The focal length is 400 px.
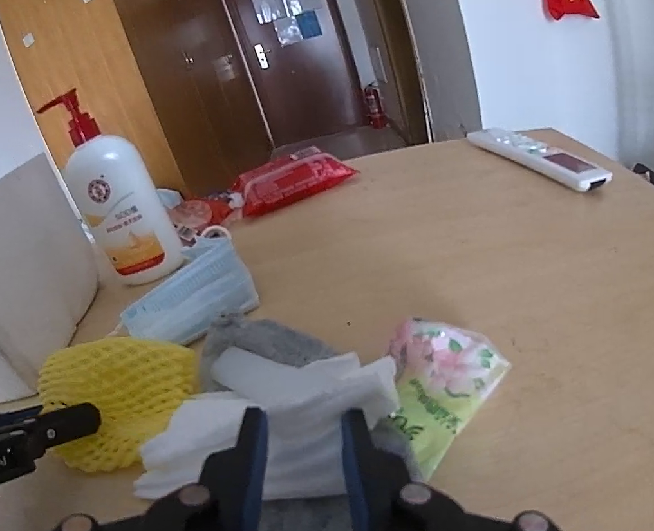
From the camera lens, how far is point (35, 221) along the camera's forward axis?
0.284 m

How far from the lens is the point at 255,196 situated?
1.311ft

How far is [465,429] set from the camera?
0.494 ft

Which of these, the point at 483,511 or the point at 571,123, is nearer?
the point at 483,511

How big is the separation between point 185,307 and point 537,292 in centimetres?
22.2

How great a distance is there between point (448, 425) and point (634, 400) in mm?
98

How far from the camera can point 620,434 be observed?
0.400 feet

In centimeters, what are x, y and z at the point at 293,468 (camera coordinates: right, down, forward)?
(-1.1, 6.9, 12.1)

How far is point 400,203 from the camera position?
13.88 inches

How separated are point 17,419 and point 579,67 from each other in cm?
192.8

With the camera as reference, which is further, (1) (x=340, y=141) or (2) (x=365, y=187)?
(1) (x=340, y=141)

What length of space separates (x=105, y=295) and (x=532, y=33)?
1.668 metres

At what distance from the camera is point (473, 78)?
1361mm

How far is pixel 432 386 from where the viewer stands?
14.4 centimetres

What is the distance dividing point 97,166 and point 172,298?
0.491 feet

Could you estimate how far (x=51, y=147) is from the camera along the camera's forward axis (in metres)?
1.476

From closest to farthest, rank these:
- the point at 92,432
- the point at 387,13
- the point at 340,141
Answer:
the point at 92,432, the point at 387,13, the point at 340,141

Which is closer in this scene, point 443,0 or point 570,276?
point 570,276

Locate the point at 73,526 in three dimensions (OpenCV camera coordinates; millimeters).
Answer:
(-50, 50, 53)

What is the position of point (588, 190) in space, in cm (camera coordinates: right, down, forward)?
(23.9, -7.7, 30.0)

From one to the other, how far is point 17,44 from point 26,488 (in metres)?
1.990

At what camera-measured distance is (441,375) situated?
148 mm

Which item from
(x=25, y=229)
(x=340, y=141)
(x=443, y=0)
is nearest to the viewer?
(x=25, y=229)
